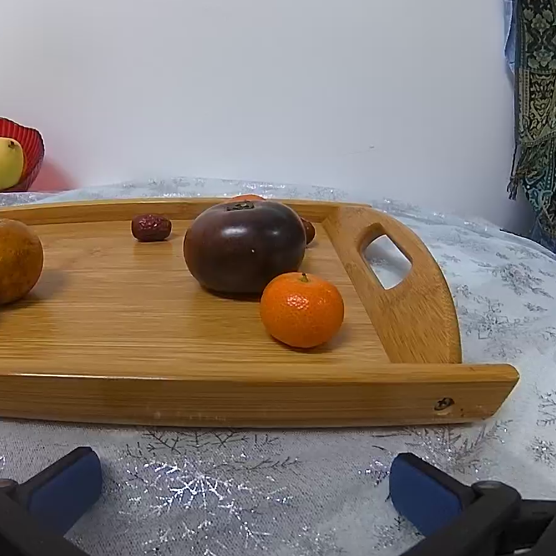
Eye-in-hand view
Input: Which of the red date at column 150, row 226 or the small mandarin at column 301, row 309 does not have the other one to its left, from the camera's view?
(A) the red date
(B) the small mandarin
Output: A
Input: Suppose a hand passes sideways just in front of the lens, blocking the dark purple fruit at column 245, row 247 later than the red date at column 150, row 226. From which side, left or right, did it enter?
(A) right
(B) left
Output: B
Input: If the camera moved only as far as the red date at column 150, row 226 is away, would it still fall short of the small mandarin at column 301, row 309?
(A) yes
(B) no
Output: B
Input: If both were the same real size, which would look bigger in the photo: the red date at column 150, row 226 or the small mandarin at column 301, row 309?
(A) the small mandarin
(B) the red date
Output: A
